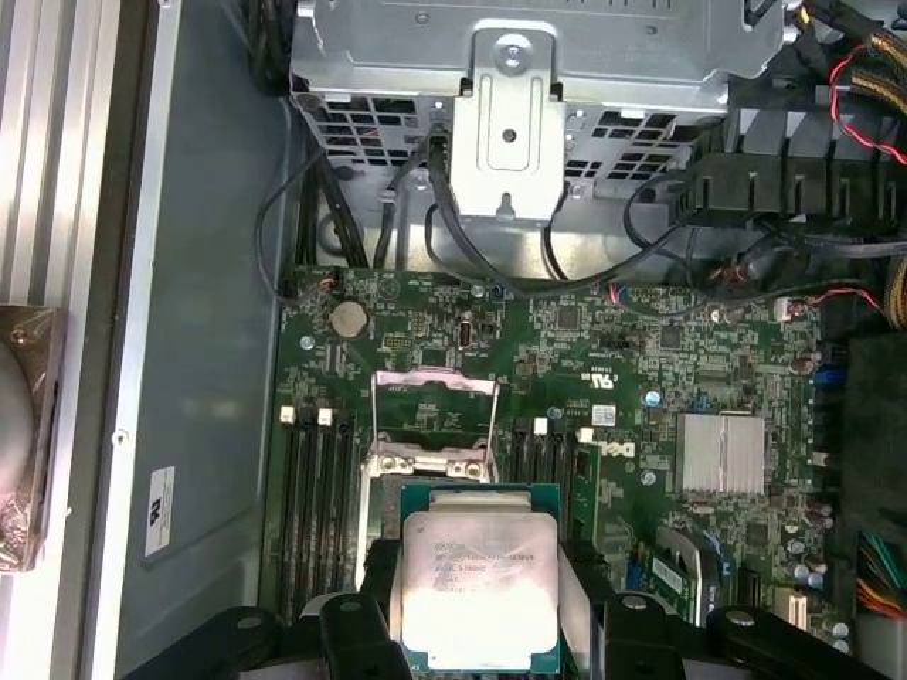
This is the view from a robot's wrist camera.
Give your best guess for how wide the finned heatsink is.
(A) 9cm
(B) 16cm
(C) 5cm
(D) 2cm

C

Quick one: depth of the metal drive cage?
(A) 24cm
(B) 39cm
(C) 15cm
(D) 9cm

A

distance camera the cpu cover
(A) 32cm
(B) 20cm
(C) 13cm

A

